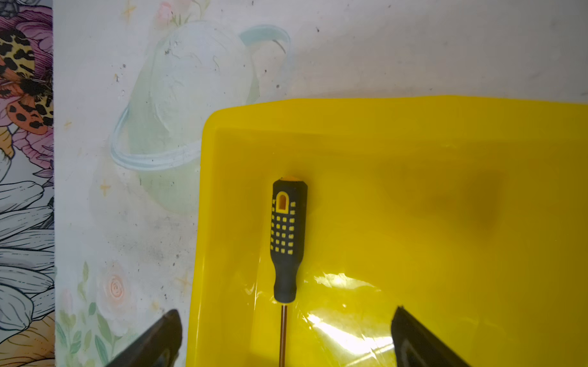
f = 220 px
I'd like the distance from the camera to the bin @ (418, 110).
About 0.10 meters.
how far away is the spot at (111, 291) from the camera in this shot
Maybe 0.30 meters.
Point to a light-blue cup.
I'd need a view that shows the light-blue cup, and this one doesn't.
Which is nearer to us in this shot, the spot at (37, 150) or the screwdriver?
Pretty sure it's the screwdriver.
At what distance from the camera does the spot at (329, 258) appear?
The depth is 0.18 meters.
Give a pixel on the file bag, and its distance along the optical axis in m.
I can't find the file bag in this picture.
